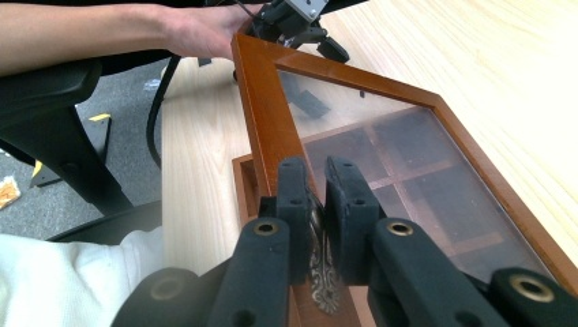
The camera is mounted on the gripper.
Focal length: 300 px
- Tell me if the point at x=93, y=19 is nearer to the camera than 20 centimetres. Return a boolean.
= False
- How far is the point at x=93, y=19 from the lid at x=265, y=116 in centimetres? Just the number.
= 27.1
- How far is the small bronze clasp at x=323, y=282 from me, looking through this camera in centimetres? Just the number.
= 9.4
- Find the distance between the point at x=92, y=124 and the small bronze clasp at x=323, y=282. In centimetres, please. Just the number.
= 169.0
- Which would the camera see as farther away: the lid at x=265, y=116 or the point at x=191, y=165?
= point at x=191, y=165
- Work out which of the point at x=92, y=124 and the point at x=540, y=79 is closer to the camera.
= point at x=540, y=79
- Which is the closer of the two, the point at x=126, y=63 or the point at x=18, y=250?
= point at x=18, y=250
